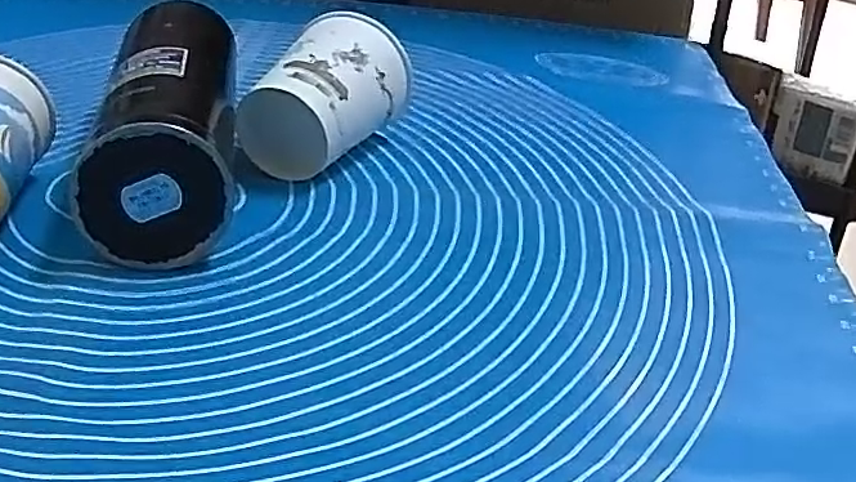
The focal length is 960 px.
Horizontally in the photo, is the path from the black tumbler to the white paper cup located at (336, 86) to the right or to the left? right
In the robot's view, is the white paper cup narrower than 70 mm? yes
